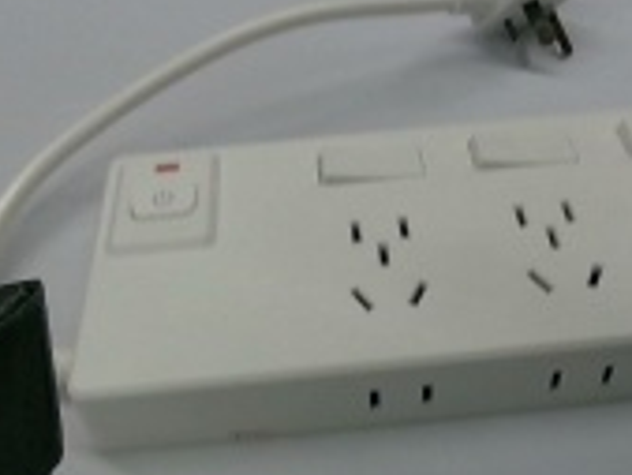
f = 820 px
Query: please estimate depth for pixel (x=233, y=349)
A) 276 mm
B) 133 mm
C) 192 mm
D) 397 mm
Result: C
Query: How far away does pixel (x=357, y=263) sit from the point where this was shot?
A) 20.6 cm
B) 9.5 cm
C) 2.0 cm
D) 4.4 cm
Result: A
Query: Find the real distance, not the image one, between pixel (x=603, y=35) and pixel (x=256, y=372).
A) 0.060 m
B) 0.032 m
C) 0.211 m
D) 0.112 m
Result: C
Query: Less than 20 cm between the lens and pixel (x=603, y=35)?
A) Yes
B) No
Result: B
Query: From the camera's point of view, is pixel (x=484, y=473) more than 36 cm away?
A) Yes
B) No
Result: B
